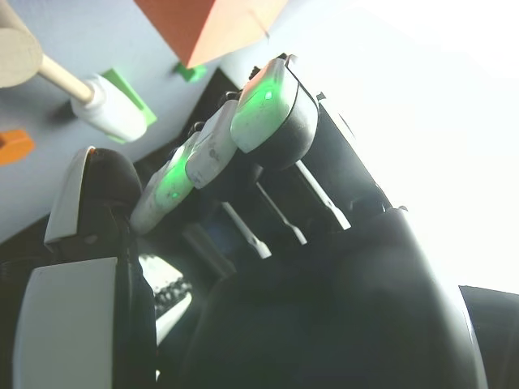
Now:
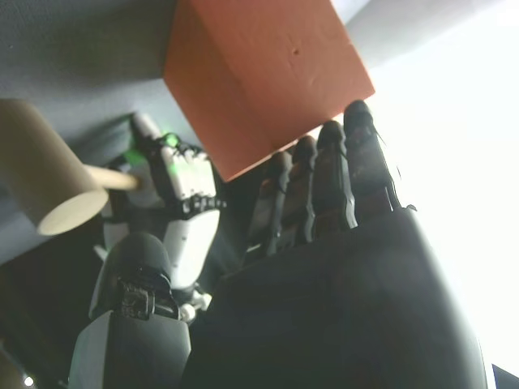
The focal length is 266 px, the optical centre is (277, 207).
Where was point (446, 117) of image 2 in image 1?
[391, 54]
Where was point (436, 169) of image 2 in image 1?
[391, 108]
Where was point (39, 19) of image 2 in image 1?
out of view
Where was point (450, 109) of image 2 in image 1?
[394, 45]
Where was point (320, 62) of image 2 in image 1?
out of view
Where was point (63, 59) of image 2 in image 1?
out of view
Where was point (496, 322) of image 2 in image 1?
[469, 247]
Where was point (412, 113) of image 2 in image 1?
[360, 56]
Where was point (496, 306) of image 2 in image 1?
[466, 231]
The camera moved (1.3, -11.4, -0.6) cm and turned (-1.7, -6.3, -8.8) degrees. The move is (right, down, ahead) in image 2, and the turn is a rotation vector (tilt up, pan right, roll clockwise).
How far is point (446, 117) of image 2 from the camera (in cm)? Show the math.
Same point in image 1: (391, 54)
Lens distortion: small
With the camera's turn undone = (391, 54) rotated by (1.7, 6.3, 8.8) degrees = (455, 57)
Parallax in y = 57 − 117 = -60 px
Pixels from centre = 57 − 207 = -150 px
Depth = (focal length × move down − pixels from centre × move ahead) / parallax = (266 × (-11.4) − (-150) × (-0.6)) / (-60) = (-3032.4 − 90) / (-60) = -3122.4 / (-60) = 52.0 cm
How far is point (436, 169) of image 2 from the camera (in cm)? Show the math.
Same point in image 1: (391, 108)
Lens distortion: small
With the camera's turn undone = (391, 108) rotated by (1.7, 6.3, 8.8) degrees = (445, 115)
Parallax in y = 115 − 169 = -54 px
Pixels from centre = 115 − 207 = -92 px
Depth = (focal length × move down − pixels from centre × move ahead) / parallax = (266 × (-11.4) − (-92) × (-0.6)) / (-54) = (-3032.4 − 55.2) / (-54) = -3087.6 / (-54) = 57.2 cm
